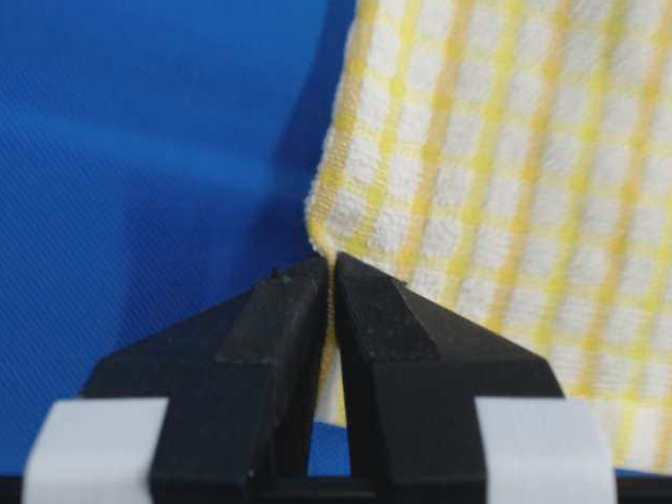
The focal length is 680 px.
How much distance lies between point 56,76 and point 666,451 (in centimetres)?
18.9

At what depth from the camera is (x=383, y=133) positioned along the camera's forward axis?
0.177 meters

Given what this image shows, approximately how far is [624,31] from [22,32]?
0.493ft

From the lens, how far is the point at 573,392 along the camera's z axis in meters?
0.186

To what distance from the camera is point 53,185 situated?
163 millimetres

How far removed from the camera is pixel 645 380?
0.608 ft

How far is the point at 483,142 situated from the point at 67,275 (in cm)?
11.3

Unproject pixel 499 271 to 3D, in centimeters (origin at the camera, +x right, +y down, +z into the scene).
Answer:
(4.4, 0.5, 18.4)

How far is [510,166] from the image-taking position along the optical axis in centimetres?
18.2

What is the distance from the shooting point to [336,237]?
0.175m

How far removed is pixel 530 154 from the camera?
0.175 m

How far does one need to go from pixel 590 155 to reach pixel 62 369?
0.478ft

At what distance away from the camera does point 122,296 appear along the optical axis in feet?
0.550

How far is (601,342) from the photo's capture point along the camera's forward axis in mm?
179

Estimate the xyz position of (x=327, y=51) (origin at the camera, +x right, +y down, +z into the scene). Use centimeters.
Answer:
(-0.2, -5.0, 16.7)

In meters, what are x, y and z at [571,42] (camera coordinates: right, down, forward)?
(0.061, -0.054, 0.174)

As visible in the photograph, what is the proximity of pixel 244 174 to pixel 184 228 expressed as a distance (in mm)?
20

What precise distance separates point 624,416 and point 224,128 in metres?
0.133
